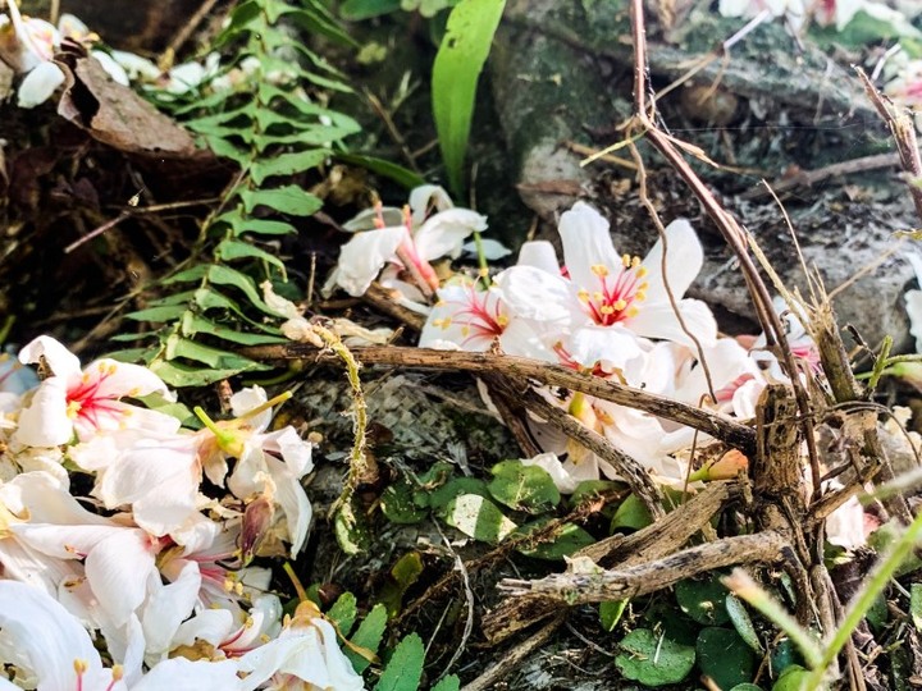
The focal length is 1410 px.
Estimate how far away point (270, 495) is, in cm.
35.7
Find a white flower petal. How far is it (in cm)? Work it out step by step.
Position in the image: (191, 676)
Edge pixels: (132, 685), (238, 671)
Apparent size = √((238 − 132)² + (685 − 671)²) = 107 px
Physical size ≈ 2.4 cm
Distance from the camera = focal length × physical size / apparent size = 1410 × 2.4 / 107 = 31.6 cm
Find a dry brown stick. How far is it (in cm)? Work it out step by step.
Position in the image: (537, 374)
Edge pixels: (241, 351), (752, 431)
Apparent size = √((752 − 241)² + (431 − 351)²) = 517 px
Physical size ≈ 13.3 cm
Distance from the camera = focal length × physical size / apparent size = 1410 × 13.3 / 517 = 36.3 cm
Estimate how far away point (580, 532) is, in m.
0.355
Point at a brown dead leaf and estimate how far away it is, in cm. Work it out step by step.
Position in the image: (117, 110)
Edge pixels: (55, 62), (187, 158)
Apparent size = √((187 − 55)² + (158 − 62)²) = 163 px
Physical size ≈ 4.9 cm
Distance from the camera = focal length × physical size / apparent size = 1410 × 4.9 / 163 = 42.4 cm
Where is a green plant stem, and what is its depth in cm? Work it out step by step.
Position in the image: (359, 413)
Edge pixels: (334, 333), (351, 498)
Apparent size = √((351 − 334)² + (498 − 333)²) = 166 px
Physical size ≈ 4.2 cm
Distance from the camera = focal length × physical size / apparent size = 1410 × 4.2 / 166 = 35.7 cm
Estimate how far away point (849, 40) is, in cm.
48.0
